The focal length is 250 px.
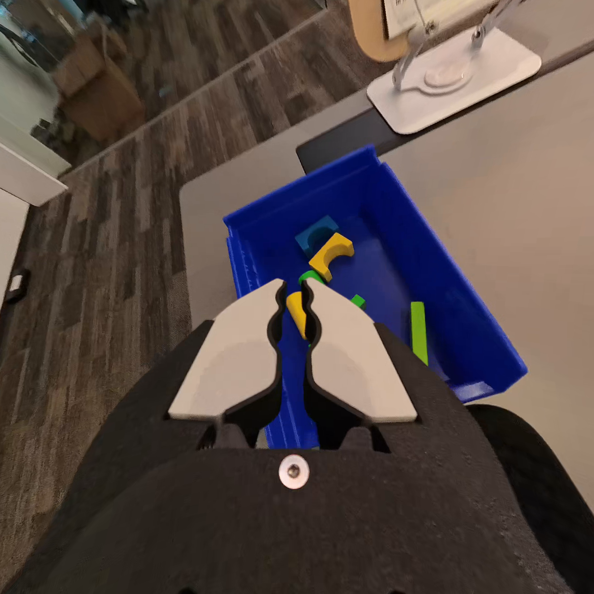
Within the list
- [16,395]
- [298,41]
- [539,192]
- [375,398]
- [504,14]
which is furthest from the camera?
[298,41]

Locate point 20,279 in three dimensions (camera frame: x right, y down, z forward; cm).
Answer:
(-219.9, -13.7, 198.2)

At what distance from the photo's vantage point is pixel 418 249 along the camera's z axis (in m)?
0.275

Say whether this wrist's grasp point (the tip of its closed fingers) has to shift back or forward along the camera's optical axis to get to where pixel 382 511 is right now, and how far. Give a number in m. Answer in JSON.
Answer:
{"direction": "back", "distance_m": 0.100}

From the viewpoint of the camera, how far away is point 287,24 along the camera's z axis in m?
2.132

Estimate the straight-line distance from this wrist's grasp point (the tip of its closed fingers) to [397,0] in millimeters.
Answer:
362

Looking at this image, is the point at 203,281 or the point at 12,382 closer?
the point at 203,281

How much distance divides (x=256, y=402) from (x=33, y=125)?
14.414ft

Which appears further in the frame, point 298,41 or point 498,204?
point 298,41

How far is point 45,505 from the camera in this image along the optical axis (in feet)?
4.080

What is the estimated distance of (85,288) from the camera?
176.5 centimetres

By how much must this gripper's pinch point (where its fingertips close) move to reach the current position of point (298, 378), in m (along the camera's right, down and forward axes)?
(0.002, 0.115, 0.184)

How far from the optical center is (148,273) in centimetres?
159.9

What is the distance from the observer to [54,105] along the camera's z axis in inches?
122.41

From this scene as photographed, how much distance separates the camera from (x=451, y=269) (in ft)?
0.746

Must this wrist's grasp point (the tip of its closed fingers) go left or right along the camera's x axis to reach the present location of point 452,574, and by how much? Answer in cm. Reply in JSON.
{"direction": "right", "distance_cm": 2.5}

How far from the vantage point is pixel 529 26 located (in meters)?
0.413

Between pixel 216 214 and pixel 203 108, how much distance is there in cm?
223.8

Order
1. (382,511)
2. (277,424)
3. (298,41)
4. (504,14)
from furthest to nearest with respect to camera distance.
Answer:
(298,41), (504,14), (277,424), (382,511)

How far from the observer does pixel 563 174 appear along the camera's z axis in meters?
0.317

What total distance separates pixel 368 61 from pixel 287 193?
1953 millimetres

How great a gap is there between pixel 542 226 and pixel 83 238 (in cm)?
266.1

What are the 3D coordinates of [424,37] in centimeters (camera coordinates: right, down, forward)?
(14.7, -30.0, 28.8)

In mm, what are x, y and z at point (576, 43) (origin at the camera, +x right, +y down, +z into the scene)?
(421, -381, 375)

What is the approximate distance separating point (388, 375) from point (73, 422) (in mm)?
1929

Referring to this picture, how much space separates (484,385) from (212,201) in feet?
1.729

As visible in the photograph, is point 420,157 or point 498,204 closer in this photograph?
point 498,204
